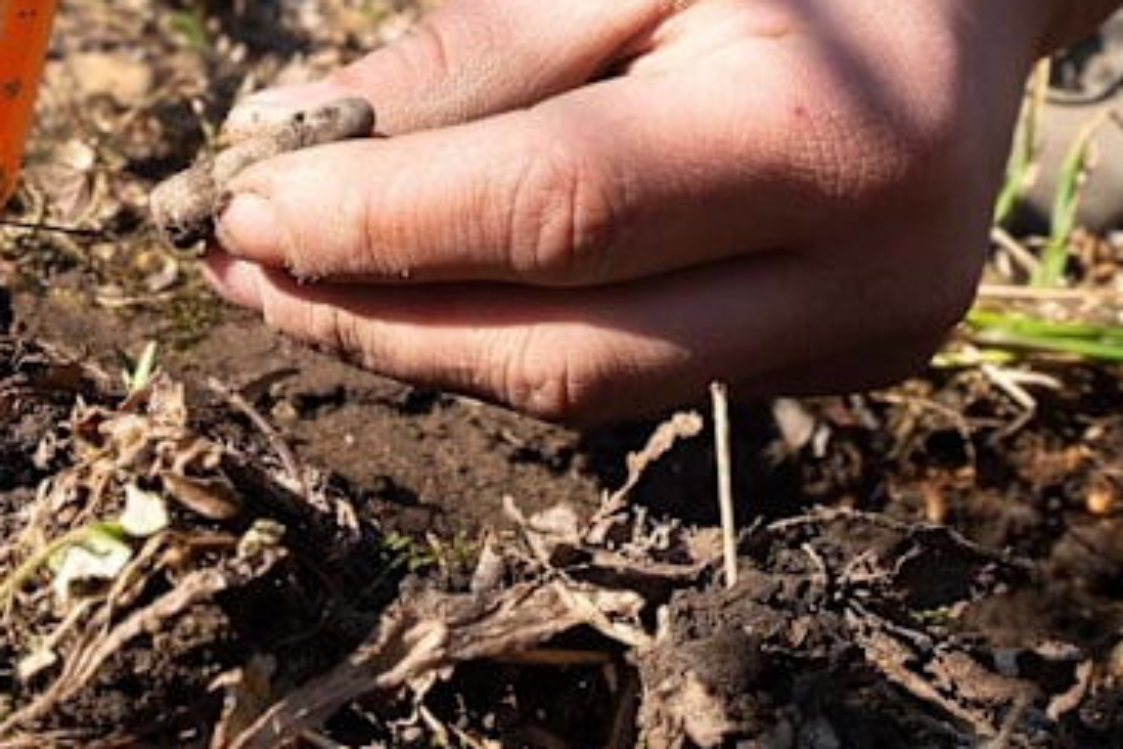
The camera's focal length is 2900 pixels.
depth from camera for the twig at [725, 483]
57.8 cm.
Calculate the distance from pixel [888, 326] to the twig at [725, 483].
7.6 cm.
Pixel [513, 581] — depth?
58.2 cm.
Compute the norm of the vector from pixel [842, 81] to pixel [513, 581].
12.5 cm.
